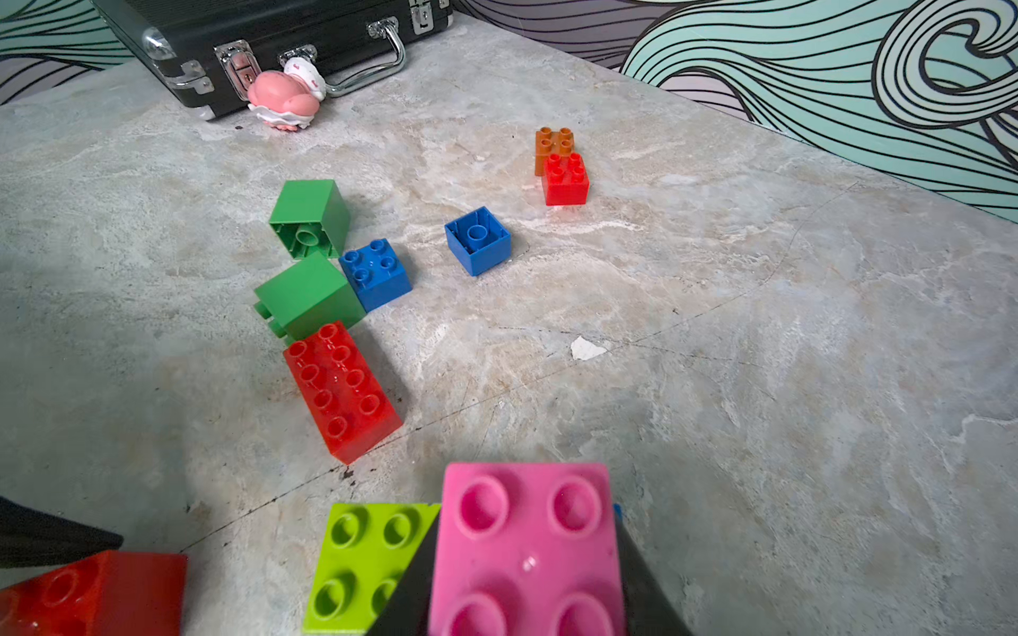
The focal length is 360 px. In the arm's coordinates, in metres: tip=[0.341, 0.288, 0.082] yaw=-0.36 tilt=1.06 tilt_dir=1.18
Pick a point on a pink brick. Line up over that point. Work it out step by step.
Pink brick: at (527, 545)
Spot straight below the gripper: (520, 518)
Offset right in the image: about -0.001 m
Offset up in the image: about -0.008 m
Image right, in the arm's axes = (cos(yaw), sin(yaw)) = (cos(-0.36), sin(-0.36)) = (0.936, -0.352)
Image up, in the arm's axes = (-sin(yaw), cos(yaw)) = (0.352, 0.936)
Move = offset right * image right + offset up * image up = -0.001 * (0.936, -0.352) + (-0.008) * (0.352, 0.936) = (-0.004, -0.007) m
Goal = tip + move = (0.341, 0.288) + (-0.004, -0.007) = (0.337, 0.281) m
Distance to move = sqrt((-0.004)^2 + (-0.007)^2) = 0.008 m
Lined up before moving (within 0.02 m)? 0.008 < 0.02, so yes
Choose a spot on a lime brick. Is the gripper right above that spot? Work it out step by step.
Lime brick: at (360, 562)
Spot straight below the gripper: (520, 518)
Offset right in the image: about -0.047 m
Offset up in the image: about -0.009 m
Image right, in the arm's axes = (cos(yaw), sin(yaw)) = (cos(-0.36), sin(-0.36)) = (0.936, -0.352)
Image up, in the arm's axes = (-sin(yaw), cos(yaw)) = (0.352, 0.936)
Move = offset right * image right + offset up * image up = -0.047 * (0.936, -0.352) + (-0.009) * (0.352, 0.936) = (-0.047, 0.008) m
Goal = tip + move = (0.341, 0.288) + (-0.047, 0.008) = (0.294, 0.296) m
Distance to move = sqrt((-0.047)^2 + 0.008^2) = 0.048 m
Lined up (within 0.02 m)? 0.048 >= 0.02, so no
